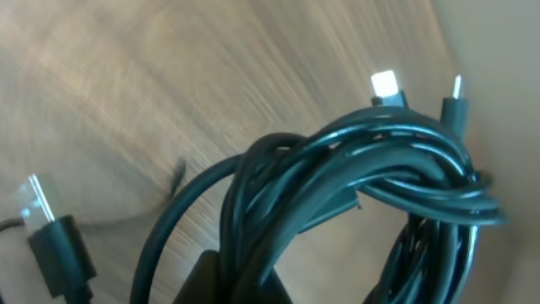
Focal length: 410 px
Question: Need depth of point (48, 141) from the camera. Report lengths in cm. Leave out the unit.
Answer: 23.3

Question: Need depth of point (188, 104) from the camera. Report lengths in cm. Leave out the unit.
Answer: 29.6

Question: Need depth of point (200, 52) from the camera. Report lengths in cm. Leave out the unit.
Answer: 29.5

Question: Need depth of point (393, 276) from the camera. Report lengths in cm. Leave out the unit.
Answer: 12.5

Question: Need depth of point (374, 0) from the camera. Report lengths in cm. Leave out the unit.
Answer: 43.2

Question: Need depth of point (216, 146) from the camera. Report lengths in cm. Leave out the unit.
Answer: 32.0

